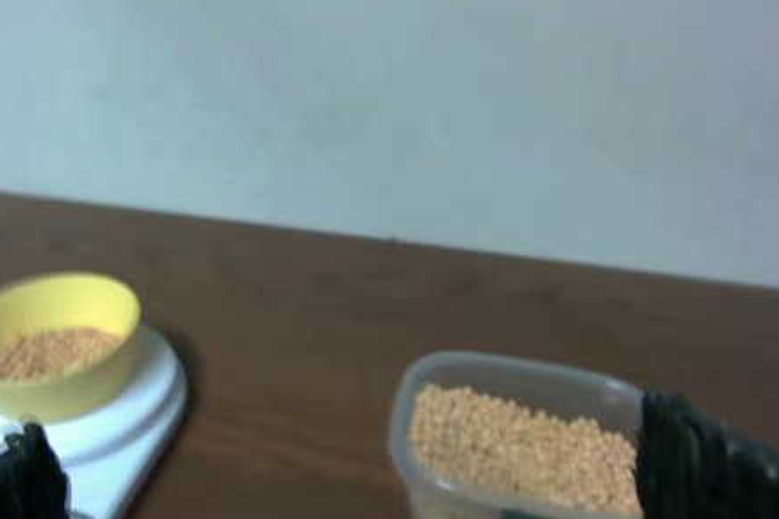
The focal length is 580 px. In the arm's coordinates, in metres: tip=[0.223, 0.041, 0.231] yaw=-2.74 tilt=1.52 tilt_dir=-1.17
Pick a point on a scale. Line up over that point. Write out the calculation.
Scale: at (120, 432)
Spot straight below the gripper: below the picture
Error right in the picture ≈ -0.123 m
Error up in the picture ≈ 0.203 m
Picture right, in the arm's axes = (cos(yaw), sin(yaw)) = (cos(-2.74), sin(-2.74)) = (-0.920, -0.391)
Picture up, in the arm's axes = (-sin(yaw), cos(yaw)) = (0.391, -0.920)
Move = error right × picture right + error up × picture up = -0.123 × (-0.920, -0.391) + 0.203 × (0.391, -0.920) = (0.193, -0.139) m
Target = tip + move = (0.223, 0.041) + (0.193, -0.139) = (0.416, -0.098) m
Length of the move = √(0.193² + (-0.139)²) = 0.238 m
Already lined up (within 0.02 m)? 0.238 ≥ 0.02, so no
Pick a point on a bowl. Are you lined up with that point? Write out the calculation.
Bowl: at (41, 337)
Spot straight below the gripper: below the picture
Error right in the picture ≈ -0.199 m
Error up in the picture ≈ 0.270 m
Picture right, in the arm's axes = (cos(yaw), sin(yaw)) = (cos(-2.74), sin(-2.74)) = (-0.920, -0.391)
Picture up, in the arm's axes = (-sin(yaw), cos(yaw)) = (0.391, -0.920)
Move = error right × picture right + error up × picture up = -0.199 × (-0.920, -0.391) + 0.270 × (0.391, -0.920) = (0.289, -0.171) m
Target = tip + move = (0.223, 0.041) + (0.289, -0.171) = (0.512, -0.130) m
Length of the move = √(0.289² + (-0.171)²) = 0.336 m
Lined up (within 0.02 m)? 0.336 ≥ 0.02, so no
